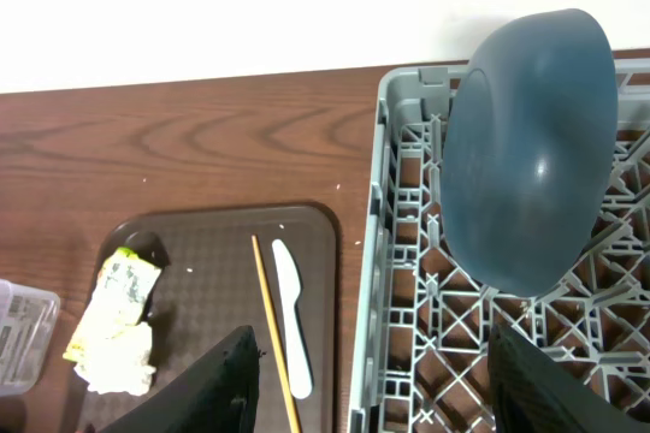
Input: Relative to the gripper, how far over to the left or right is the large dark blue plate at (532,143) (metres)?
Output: That's 0.080 metres right.
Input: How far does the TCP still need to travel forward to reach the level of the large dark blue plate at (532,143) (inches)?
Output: 5.0 inches.
